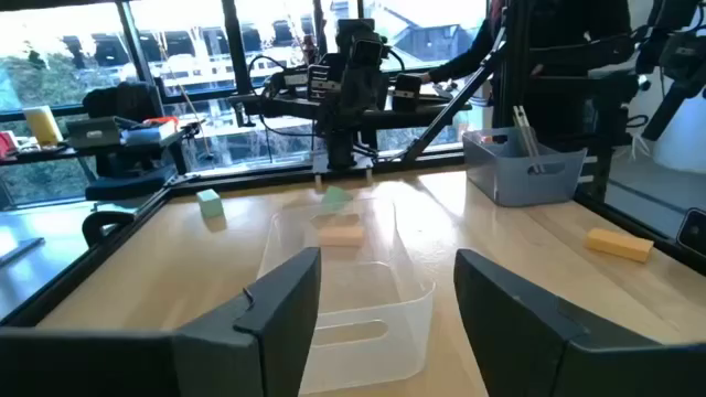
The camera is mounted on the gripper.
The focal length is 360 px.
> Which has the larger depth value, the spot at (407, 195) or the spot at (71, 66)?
spot at (71, 66)
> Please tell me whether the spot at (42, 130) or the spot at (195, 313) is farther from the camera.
spot at (42, 130)
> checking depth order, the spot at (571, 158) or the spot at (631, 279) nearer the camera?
spot at (631, 279)
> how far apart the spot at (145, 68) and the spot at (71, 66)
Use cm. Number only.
45.9
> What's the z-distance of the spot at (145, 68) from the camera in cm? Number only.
225.2
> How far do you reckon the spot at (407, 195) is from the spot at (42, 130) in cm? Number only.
168.7
